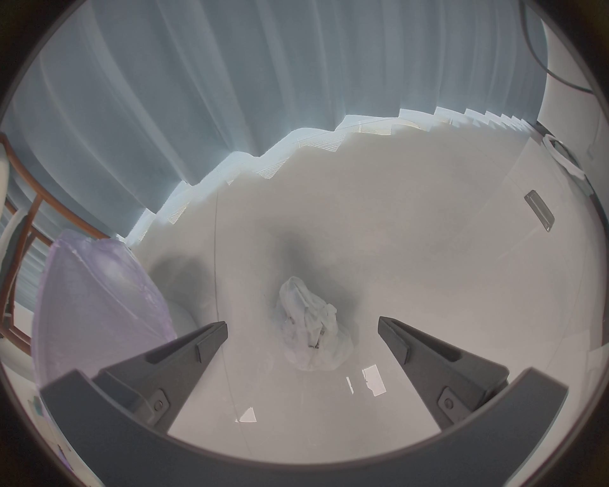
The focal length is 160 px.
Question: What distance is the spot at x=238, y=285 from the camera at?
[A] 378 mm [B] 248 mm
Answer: [B]

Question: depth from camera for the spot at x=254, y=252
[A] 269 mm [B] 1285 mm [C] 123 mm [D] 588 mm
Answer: [A]

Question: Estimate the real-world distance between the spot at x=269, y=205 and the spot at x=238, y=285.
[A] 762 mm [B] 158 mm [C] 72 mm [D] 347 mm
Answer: [B]

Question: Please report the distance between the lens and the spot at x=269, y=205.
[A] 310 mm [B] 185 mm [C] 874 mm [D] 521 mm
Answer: [A]

